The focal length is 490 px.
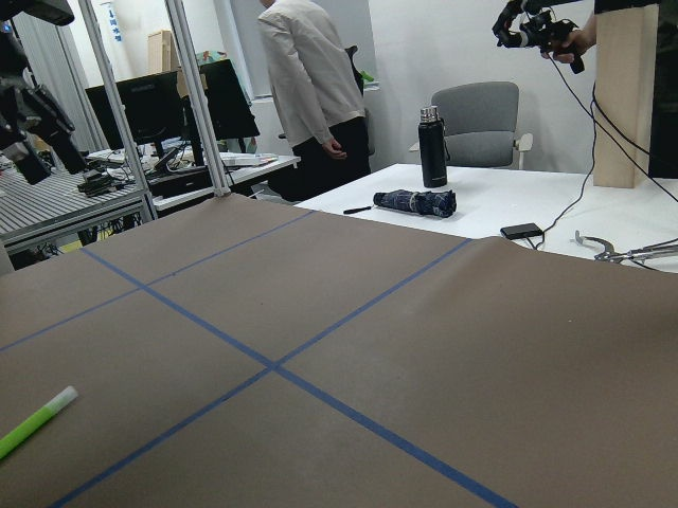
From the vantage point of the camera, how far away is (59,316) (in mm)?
802

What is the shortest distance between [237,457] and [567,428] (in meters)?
0.29

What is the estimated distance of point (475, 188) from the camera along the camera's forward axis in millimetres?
1356

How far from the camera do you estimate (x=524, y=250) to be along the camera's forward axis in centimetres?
71.9

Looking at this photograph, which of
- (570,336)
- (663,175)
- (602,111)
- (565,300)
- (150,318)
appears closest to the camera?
(570,336)

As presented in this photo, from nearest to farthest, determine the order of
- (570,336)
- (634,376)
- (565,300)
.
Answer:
(634,376)
(570,336)
(565,300)

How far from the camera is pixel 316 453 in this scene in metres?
0.43

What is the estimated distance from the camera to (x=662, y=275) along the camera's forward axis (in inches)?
23.14

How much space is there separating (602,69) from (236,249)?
90.2 centimetres

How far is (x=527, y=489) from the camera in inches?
14.13

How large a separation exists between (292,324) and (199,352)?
12.3cm

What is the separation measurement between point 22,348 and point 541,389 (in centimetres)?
71.0

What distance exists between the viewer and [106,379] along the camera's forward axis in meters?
0.60

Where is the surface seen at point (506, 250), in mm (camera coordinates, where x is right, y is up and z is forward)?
(250, 3, 729)

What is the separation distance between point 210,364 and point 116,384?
4.52 inches

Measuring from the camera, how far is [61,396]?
562 mm

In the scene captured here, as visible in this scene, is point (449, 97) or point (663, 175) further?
point (449, 97)

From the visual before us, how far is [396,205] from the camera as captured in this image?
128.8 centimetres

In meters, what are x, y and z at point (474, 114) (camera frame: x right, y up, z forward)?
(0.704, 0.719, 2.554)

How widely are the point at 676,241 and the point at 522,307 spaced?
49.3cm

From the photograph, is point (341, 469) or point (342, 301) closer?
point (341, 469)

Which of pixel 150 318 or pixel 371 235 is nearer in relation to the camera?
pixel 150 318

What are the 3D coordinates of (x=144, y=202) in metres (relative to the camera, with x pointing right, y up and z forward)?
(-0.714, 0.182, 1.792)
